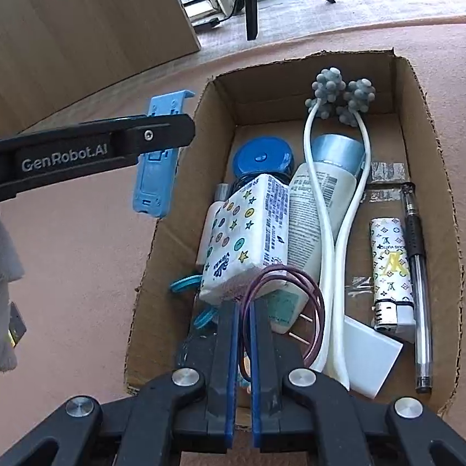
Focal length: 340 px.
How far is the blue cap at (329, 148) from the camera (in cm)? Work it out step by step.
True span ~ 3.8 cm
Edges: (311, 142), (362, 160)
Span in pixels = sqrt((362 - 311)**2 + (160 - 142)**2) = 54 px
Distance from the camera = focal length * true span / span in pixels = 340 * 3.8 / 54 = 23.9 cm
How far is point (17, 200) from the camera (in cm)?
42.0
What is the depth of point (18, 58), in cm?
43.7
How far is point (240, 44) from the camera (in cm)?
42.0
